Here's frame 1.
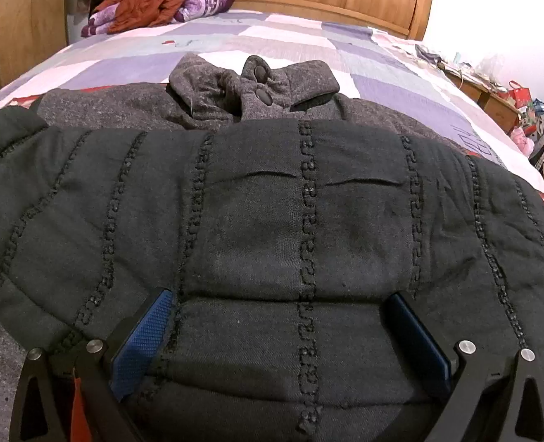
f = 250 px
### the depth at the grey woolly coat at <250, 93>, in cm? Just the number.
16.5

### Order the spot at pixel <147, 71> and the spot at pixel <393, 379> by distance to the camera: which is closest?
spot at pixel <393, 379>

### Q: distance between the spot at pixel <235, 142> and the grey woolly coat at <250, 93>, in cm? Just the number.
6.6

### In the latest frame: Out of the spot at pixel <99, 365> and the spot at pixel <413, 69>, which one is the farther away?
spot at pixel <413, 69>

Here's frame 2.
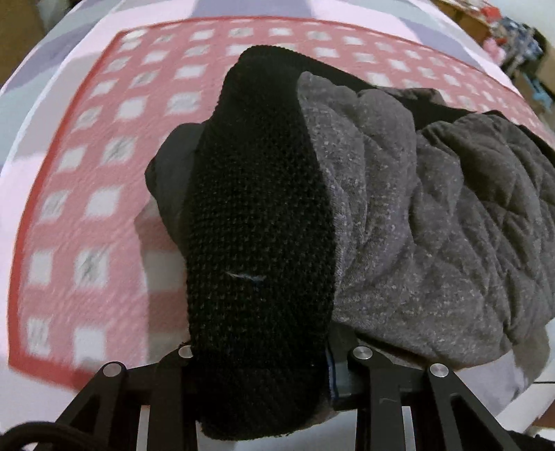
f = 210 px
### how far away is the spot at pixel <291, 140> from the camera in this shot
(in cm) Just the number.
9.9

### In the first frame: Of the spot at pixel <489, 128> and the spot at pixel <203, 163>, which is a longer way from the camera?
spot at pixel <489, 128>

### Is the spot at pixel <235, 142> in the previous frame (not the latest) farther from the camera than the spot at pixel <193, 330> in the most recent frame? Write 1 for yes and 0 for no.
1

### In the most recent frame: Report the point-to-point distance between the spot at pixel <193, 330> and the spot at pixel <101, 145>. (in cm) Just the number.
25.3

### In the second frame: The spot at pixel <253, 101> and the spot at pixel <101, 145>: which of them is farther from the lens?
spot at pixel <101, 145>

